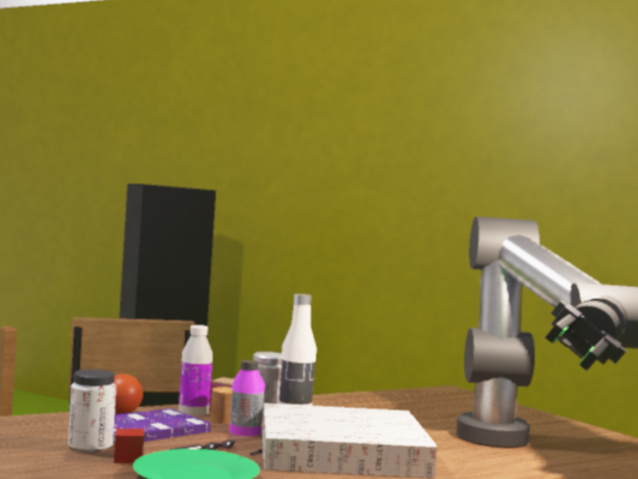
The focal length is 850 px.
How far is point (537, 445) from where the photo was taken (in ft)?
4.869

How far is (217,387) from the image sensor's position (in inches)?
61.65

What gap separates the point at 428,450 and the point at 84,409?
1.666 feet

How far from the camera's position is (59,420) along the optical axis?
4.647ft

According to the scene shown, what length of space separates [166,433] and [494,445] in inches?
21.79

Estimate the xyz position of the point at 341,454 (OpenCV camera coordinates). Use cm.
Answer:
(3.2, 31.2, 123.2)

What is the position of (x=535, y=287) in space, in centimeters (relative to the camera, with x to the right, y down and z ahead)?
(36.0, 8.0, 142.2)

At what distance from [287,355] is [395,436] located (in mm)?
287

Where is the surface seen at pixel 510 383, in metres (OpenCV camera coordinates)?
(0.331, 0.249, 1.474)

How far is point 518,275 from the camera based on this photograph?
1456 mm

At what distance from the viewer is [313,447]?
4.029 ft

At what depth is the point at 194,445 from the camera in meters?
1.279

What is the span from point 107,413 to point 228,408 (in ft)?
0.904

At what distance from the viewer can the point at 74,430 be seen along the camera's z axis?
1.244 metres

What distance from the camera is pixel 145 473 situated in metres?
1.122

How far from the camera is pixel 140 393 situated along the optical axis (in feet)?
4.873

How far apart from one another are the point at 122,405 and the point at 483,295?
659 millimetres
